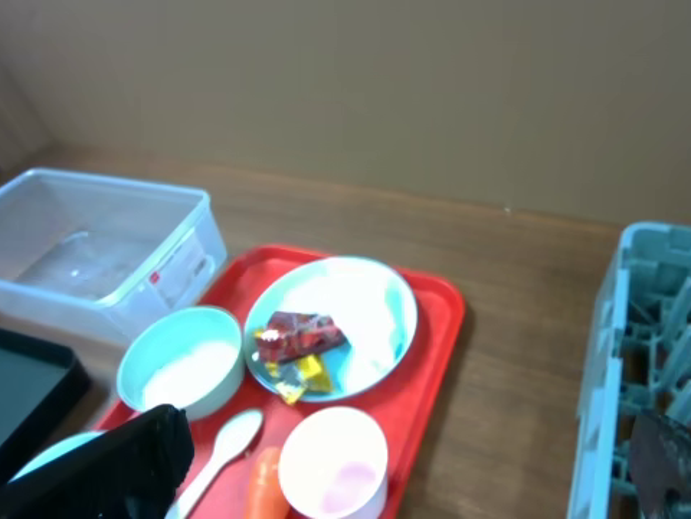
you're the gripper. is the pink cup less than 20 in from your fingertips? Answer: Yep.
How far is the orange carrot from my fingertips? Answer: The orange carrot is located 12.8 in from the end effector's fingertips.
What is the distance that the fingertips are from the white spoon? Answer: The white spoon sits 15.3 in from the gripper's fingertips.
